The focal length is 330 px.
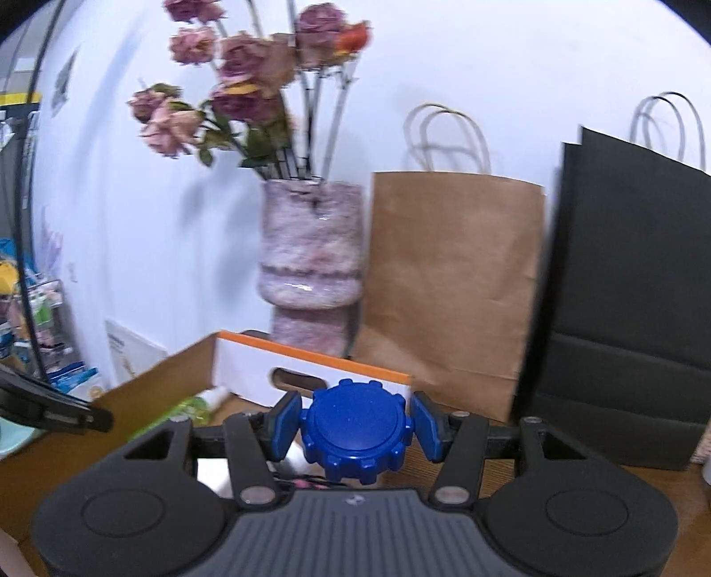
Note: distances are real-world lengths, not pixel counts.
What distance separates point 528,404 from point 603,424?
0.092m

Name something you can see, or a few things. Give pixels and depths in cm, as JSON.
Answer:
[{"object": "cardboard box", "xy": [156, 391], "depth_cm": 27.3}, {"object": "blue toothed cap", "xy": [356, 437], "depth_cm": 11.8}]

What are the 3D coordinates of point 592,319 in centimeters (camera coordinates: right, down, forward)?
(21.9, -0.2, 25.1)

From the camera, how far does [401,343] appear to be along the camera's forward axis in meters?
0.399

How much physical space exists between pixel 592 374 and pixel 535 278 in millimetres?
120

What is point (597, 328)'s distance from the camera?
0.250 metres

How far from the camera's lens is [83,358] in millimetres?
1205

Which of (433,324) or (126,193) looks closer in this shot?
(433,324)

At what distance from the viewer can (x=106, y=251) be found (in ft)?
2.688

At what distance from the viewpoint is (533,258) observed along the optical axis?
1.030ft

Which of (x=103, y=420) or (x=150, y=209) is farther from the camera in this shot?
(x=150, y=209)

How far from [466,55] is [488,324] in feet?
1.157

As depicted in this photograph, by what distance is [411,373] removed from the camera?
0.390 m

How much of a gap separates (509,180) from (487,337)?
17.4 centimetres

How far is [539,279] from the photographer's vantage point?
333mm

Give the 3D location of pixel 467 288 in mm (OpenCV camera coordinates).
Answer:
(120, -35, 342)

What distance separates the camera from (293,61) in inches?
9.39
